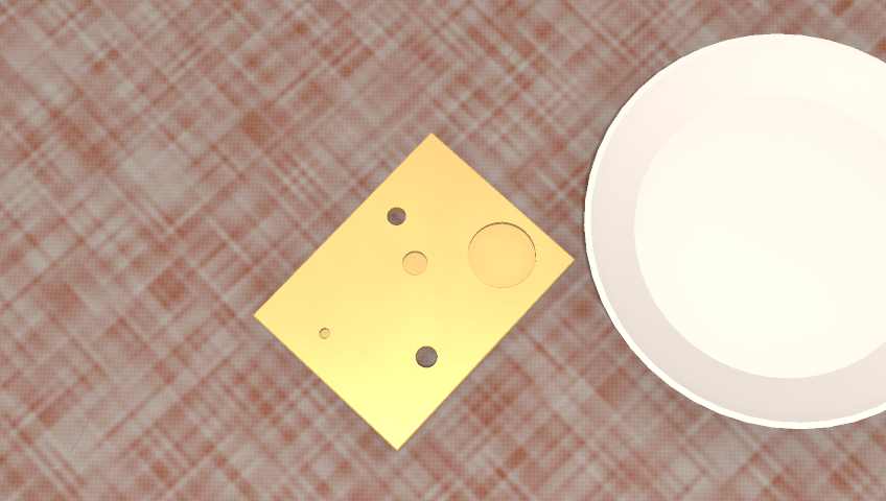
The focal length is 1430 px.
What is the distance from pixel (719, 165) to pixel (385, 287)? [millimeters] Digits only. 164
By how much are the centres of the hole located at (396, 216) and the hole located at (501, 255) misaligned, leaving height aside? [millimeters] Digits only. 51
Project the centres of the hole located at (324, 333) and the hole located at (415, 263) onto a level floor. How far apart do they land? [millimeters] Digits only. 51
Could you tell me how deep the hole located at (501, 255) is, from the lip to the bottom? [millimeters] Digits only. 4
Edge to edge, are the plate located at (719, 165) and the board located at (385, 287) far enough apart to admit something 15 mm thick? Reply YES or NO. NO.
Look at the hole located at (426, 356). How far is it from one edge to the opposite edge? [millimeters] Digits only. 10
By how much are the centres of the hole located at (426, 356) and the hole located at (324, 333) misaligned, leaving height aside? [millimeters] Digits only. 46
